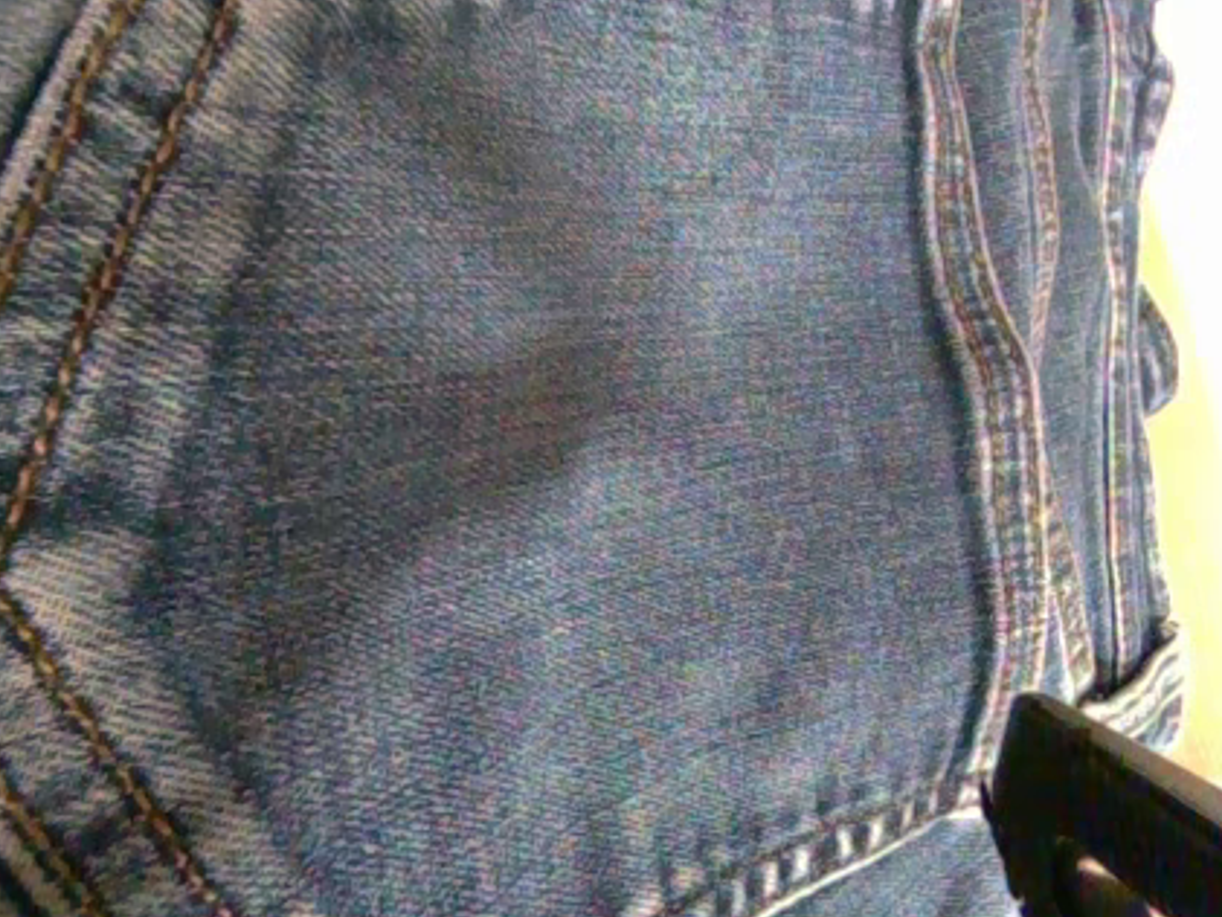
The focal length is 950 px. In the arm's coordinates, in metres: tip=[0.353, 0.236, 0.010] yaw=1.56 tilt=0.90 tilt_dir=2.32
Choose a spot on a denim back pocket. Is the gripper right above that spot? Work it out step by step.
Denim back pocket: at (489, 384)
Where the gripper would land: (505, 742)
Error right in the image ≈ -0.004 m
Error up in the image ≈ 0.037 m
Image right, in the arm's axes = (cos(yaw), sin(yaw)) = (cos(1.56), sin(1.56)) = (0.011, 1.000)
Image up, in the arm's axes = (-sin(yaw), cos(yaw)) = (-1.000, 0.011)
Move = error right × image right + error up × image up = -0.004 × (0.011, 1.000) + 0.037 × (-1.000, 0.011) = (-0.037, -0.004) m
Goal = tip + move = (0.353, 0.236) + (-0.037, -0.004) = (0.316, 0.232) m
Distance to move = √((-0.037)² + (-0.004)²) = 0.037 m
Lined up (within 0.02 m)? 0.037 ≥ 0.02, so no
